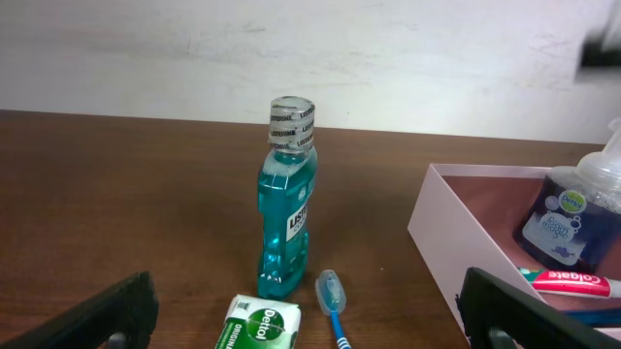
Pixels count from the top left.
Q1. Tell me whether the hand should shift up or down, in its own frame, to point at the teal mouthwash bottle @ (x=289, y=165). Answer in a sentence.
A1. Move down.

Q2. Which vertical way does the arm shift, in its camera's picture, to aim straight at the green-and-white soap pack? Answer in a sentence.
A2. Go down.

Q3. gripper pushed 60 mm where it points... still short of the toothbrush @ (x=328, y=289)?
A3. yes

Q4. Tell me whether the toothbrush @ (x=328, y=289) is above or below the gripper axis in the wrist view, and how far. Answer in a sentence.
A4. Move 138 mm down.

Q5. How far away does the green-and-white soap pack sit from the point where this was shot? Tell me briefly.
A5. Maybe 231 mm.

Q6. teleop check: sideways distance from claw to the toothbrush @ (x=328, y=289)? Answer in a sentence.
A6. It comes to 15 mm to the right.

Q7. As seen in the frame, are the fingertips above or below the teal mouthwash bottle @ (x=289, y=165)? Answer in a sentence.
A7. In the frame, the fingertips are below the teal mouthwash bottle @ (x=289, y=165).

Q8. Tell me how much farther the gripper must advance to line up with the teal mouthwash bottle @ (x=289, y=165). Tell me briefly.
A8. About 134 mm along the axis.

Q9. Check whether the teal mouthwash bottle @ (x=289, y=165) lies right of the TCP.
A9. no

